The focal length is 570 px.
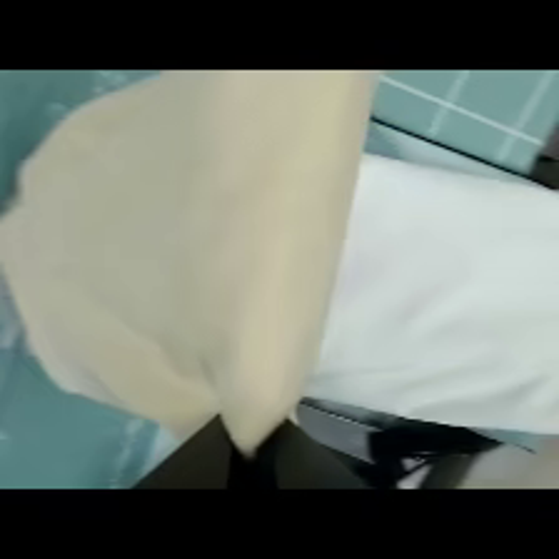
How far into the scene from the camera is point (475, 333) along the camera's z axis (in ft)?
1.39

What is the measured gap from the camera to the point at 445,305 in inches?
16.47

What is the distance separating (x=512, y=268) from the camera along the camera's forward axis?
1.358 feet

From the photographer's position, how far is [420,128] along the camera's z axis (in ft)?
1.31

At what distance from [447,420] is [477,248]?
0.14 meters

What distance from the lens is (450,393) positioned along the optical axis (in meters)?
0.44

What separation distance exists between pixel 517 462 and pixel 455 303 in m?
0.15

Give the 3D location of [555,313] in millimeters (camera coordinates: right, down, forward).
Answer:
(230, 1, 422)

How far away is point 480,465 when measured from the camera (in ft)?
1.52

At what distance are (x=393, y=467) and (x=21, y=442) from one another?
0.30 meters

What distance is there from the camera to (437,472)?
0.47 m

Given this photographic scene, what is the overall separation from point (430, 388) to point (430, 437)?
4.7 cm

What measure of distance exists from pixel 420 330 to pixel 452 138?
0.453 feet

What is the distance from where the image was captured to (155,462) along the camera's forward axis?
1.554 ft

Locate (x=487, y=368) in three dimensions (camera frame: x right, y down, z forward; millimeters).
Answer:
(186, 43, 433)

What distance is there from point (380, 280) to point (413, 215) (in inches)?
2.02

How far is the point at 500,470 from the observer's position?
1.522 feet

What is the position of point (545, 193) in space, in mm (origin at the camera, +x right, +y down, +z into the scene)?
(213, -83, 405)
